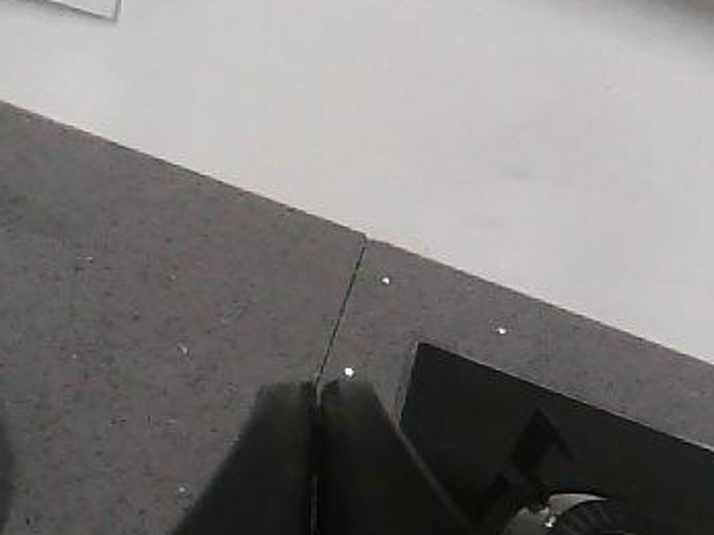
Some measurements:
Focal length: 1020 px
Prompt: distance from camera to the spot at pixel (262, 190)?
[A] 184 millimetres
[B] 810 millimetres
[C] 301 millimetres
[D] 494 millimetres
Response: [B] 810 millimetres

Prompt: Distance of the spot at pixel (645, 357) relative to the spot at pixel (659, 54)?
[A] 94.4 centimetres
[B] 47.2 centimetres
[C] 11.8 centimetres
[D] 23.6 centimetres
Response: [D] 23.6 centimetres

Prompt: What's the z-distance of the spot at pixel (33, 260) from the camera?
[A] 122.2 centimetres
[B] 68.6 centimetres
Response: [B] 68.6 centimetres

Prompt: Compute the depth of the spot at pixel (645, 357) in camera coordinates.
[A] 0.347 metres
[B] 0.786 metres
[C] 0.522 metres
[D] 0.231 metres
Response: [B] 0.786 metres

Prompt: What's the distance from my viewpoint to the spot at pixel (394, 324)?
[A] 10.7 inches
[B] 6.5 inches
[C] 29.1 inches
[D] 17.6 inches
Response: [C] 29.1 inches

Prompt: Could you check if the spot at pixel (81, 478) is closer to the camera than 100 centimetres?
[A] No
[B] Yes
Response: [B] Yes

